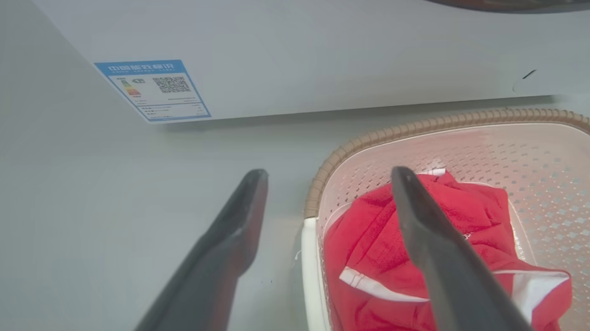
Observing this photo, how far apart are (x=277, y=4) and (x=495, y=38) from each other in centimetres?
19.6

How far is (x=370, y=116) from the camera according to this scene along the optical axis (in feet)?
1.38

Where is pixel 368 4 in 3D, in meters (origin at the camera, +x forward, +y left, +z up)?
(0.211, -0.051, 0.113)

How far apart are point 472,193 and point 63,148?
0.48m

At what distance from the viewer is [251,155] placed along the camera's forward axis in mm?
405

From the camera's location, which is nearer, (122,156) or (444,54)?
(444,54)

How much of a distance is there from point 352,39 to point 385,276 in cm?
21.9

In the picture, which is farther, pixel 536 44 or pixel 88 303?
pixel 88 303

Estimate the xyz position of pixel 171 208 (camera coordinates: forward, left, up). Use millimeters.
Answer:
(384, 141, -50)

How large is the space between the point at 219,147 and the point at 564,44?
0.40 meters

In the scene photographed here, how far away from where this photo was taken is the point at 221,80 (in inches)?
11.95

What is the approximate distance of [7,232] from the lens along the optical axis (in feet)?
1.24

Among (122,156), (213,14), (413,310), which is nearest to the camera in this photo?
(213,14)

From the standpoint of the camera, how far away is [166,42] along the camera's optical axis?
0.25 meters

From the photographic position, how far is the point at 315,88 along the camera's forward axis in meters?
0.33

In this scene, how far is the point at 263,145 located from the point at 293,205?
0.09m

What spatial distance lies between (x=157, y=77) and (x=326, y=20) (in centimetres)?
16.2

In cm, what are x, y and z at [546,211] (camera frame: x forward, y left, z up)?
(31.4, -28.0, -5.3)

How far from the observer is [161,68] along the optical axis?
11.03 inches

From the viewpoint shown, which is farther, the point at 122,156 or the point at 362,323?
the point at 122,156

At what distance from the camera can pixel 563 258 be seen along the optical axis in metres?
0.30

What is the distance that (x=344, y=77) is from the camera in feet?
1.01

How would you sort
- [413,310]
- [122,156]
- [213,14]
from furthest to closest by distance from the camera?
[122,156] → [413,310] → [213,14]
